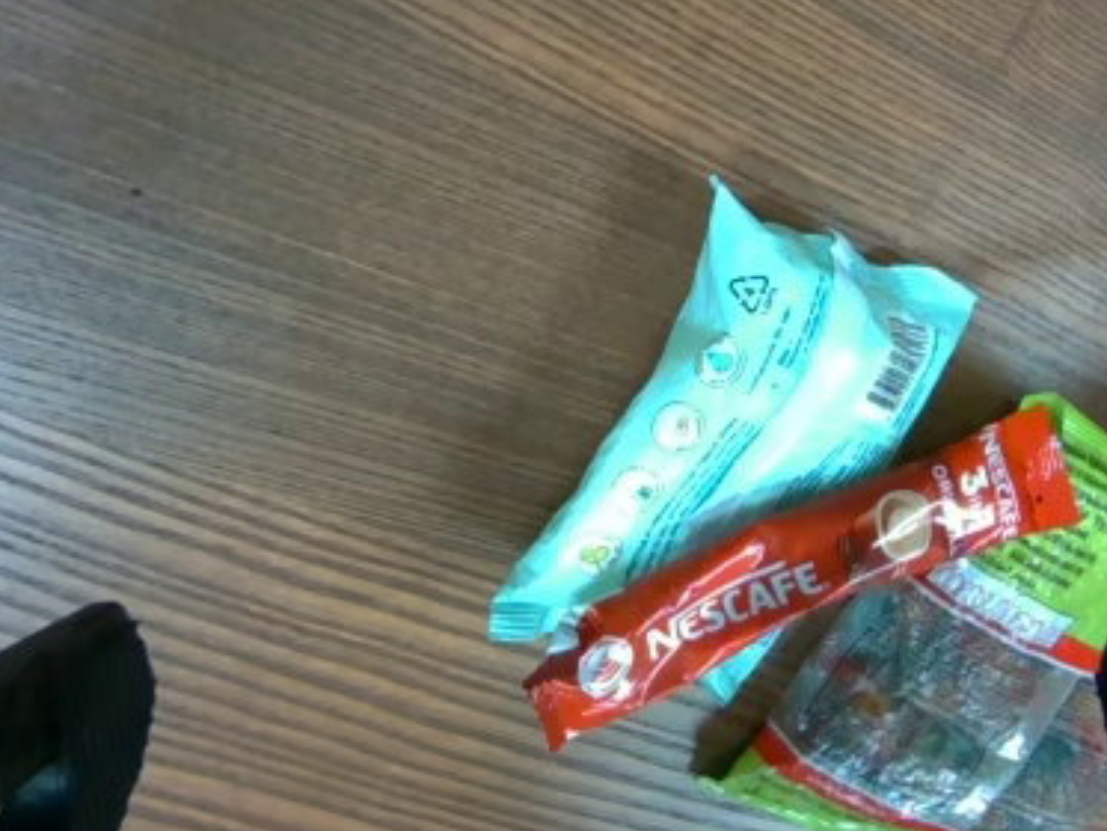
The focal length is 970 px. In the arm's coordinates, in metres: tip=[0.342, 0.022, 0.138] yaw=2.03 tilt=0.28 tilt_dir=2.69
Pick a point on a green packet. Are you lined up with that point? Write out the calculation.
Green packet: pixel (930, 743)
Where the gripper would land: (489, 280)
Offset right in the picture ~ 0.125 m
Offset up in the picture ~ -0.146 m
Picture right, in the arm's axes = (cos(yaw), sin(yaw)) = (cos(2.03), sin(2.03)) = (-0.443, 0.896)
Picture up, in the arm's axes = (-sin(yaw), cos(yaw)) = (-0.896, -0.443)
Move = offset right * picture right + offset up * picture up = 0.125 * (-0.443, 0.896) + (-0.146) * (-0.896, -0.443) = (0.075, 0.177) m
Target = tip + move = (0.342, 0.022) + (0.075, 0.177) = (0.417, 0.199) m
Length of the move = sqrt(0.075**2 + 0.177**2) = 0.192 m
Lined up (within 0.02 m)? 0.192 >= 0.02, so no
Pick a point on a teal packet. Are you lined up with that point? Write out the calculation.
Teal packet: pixel (779, 405)
Where the gripper would land: (489, 280)
Offset right in the picture ~ 0.065 m
Offset up in the picture ~ -0.025 m
Picture right, in the arm's axes = (cos(yaw), sin(yaw)) = (cos(2.03), sin(2.03)) = (-0.443, 0.896)
Picture up, in the arm's axes = (-sin(yaw), cos(yaw)) = (-0.896, -0.443)
Move = offset right * picture right + offset up * picture up = 0.065 * (-0.443, 0.896) + (-0.025) * (-0.896, -0.443) = (-0.006, 0.069) m
Target = tip + move = (0.342, 0.022) + (-0.006, 0.069) = (0.336, 0.091) m
Length of the move = sqrt((-0.006)**2 + 0.069**2) = 0.069 m
Lined up (within 0.02 m)? 0.069 >= 0.02, so no
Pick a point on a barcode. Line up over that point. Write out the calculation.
Barcode: pixel (909, 336)
Where the gripper would land: (489, 280)
Offset right in the picture ~ 0.102 m
Offset up in the picture ~ -0.013 m
Picture right, in the arm's axes = (cos(yaw), sin(yaw)) = (cos(2.03), sin(2.03)) = (-0.443, 0.896)
Picture up, in the arm's axes = (-sin(yaw), cos(yaw)) = (-0.896, -0.443)
Move = offset right * picture right + offset up * picture up = 0.102 * (-0.443, 0.896) + (-0.013) * (-0.896, -0.443) = (-0.034, 0.097) m
Target = tip + move = (0.342, 0.022) + (-0.034, 0.097) = (0.308, 0.119) m
Length of the move = sqrt((-0.034)**2 + 0.097**2) = 0.103 m
Lined up before the move (within 0.02 m)? 0.103 >= 0.02, so no
